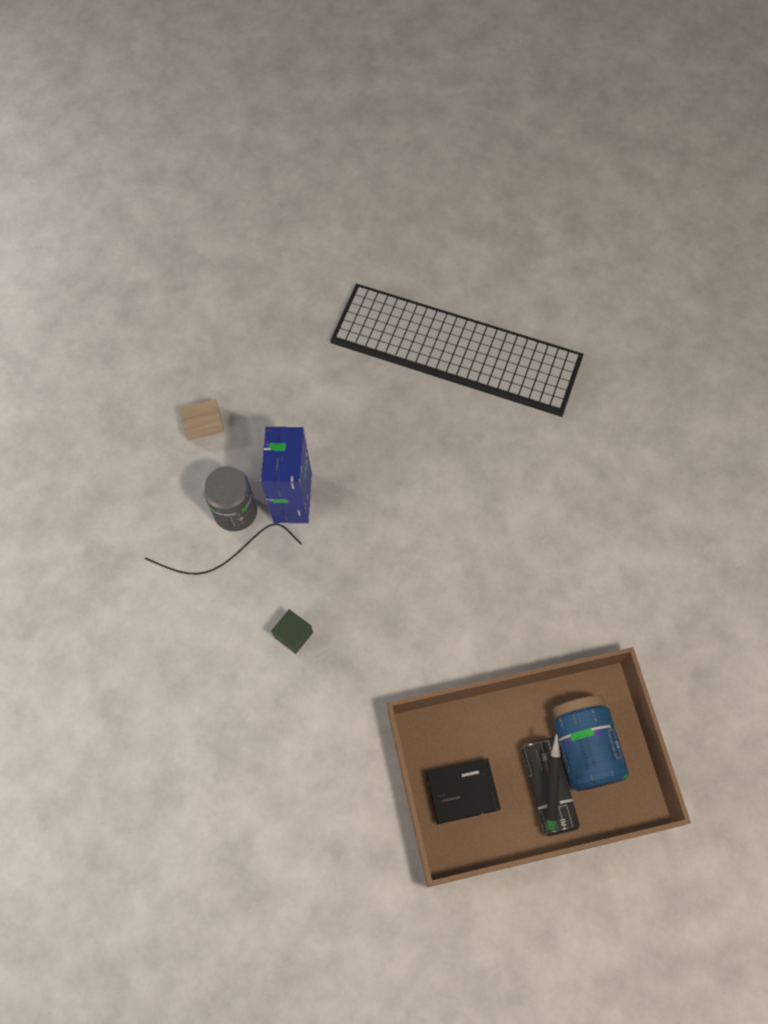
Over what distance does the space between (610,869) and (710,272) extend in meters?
1.08

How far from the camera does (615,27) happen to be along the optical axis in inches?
80.48

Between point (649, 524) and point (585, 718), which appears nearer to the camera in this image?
point (585, 718)

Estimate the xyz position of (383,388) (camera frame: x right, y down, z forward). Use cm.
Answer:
(-0.1, -21.8, 172.6)

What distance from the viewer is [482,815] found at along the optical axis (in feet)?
4.76

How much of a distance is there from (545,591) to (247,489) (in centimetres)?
50.6

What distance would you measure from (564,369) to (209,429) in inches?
24.73

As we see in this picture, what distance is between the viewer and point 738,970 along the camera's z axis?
1.37 m

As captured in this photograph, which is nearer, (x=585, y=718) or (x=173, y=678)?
(x=585, y=718)

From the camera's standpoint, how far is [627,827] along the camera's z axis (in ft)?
4.73

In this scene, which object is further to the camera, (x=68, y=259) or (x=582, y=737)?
(x=68, y=259)

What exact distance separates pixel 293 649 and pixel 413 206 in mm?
897

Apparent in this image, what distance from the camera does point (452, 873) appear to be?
142.1 cm

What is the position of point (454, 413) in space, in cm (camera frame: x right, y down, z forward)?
(12.3, -17.2, 170.7)

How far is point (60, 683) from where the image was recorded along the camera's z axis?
1.53 m

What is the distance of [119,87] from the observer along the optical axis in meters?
1.99

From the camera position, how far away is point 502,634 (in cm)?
155.7
